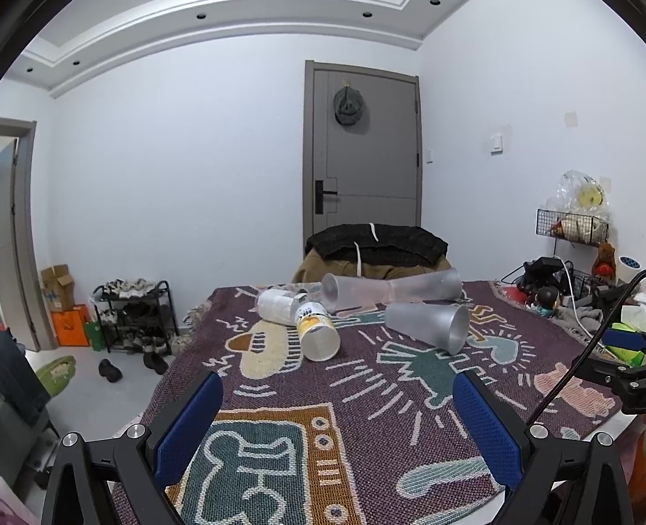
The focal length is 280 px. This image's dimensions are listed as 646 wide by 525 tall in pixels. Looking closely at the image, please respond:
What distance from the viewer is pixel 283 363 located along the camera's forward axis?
1.348 feet

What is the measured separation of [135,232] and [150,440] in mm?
2172

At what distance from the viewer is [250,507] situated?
0.539 ft

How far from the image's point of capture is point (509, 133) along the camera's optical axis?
1012mm

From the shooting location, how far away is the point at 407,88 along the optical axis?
71.28 inches

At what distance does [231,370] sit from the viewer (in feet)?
1.27

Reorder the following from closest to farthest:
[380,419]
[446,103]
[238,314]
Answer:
[380,419] < [238,314] < [446,103]

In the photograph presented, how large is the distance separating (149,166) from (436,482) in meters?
2.21

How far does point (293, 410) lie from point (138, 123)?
2229mm

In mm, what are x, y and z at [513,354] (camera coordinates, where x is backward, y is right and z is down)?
(-390, 344, 158)

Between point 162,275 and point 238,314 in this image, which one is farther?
point 162,275

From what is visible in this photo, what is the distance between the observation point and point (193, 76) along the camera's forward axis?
5.085 ft

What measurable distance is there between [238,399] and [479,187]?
4.971ft

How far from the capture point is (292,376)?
0.38m

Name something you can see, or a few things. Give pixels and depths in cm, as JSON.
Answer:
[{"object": "yellow-and-white paper cup", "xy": [315, 330], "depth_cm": 40.8}, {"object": "shoe rack", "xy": [132, 311], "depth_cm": 165.0}, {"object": "white cup", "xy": [274, 305], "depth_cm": 54.1}, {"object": "patterned purple cloth", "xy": [334, 410], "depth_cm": 30.2}, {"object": "frosted grey cup", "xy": [427, 326], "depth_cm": 43.4}]

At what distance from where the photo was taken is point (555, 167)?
769mm

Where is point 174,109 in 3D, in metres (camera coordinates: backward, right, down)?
(-1.583, -1.091, -1.150)

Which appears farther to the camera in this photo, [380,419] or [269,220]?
[269,220]
